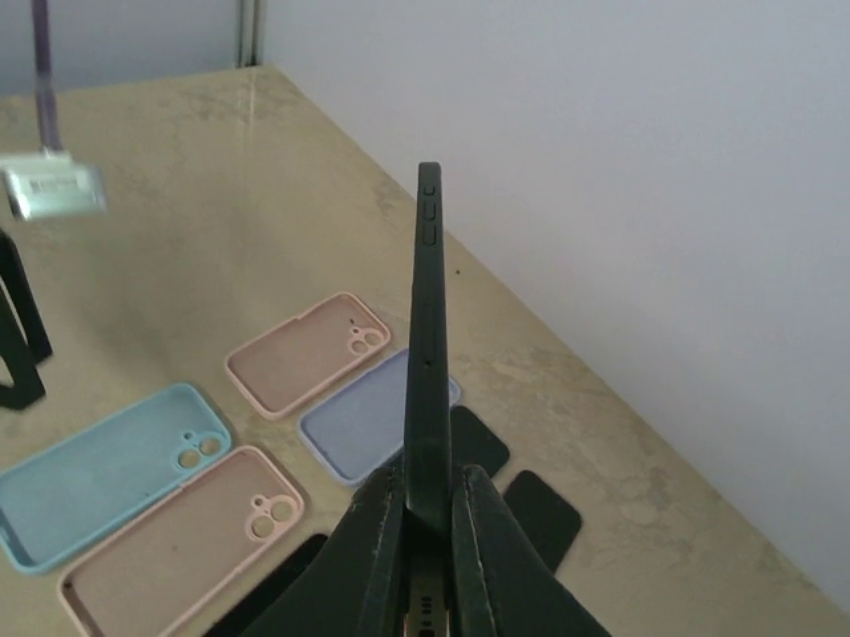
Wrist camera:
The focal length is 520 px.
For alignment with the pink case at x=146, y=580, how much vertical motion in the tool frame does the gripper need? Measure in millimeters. In the tool frame, the up-or-down offset from the tool line to the pink case at x=146, y=580 is 237 millimeters down.
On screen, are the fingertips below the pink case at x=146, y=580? No.
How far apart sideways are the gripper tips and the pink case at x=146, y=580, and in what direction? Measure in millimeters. Measured sideways from the fingers, the position of the pink case at x=146, y=580 is 188 millimeters left.
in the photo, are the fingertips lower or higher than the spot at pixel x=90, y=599 In the photo, the fingertips appear higher than the spot at pixel x=90, y=599.
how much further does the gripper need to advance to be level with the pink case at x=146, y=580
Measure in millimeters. The along-axis distance from the fingertips to the pink case at x=146, y=580 works out to 156 millimeters.
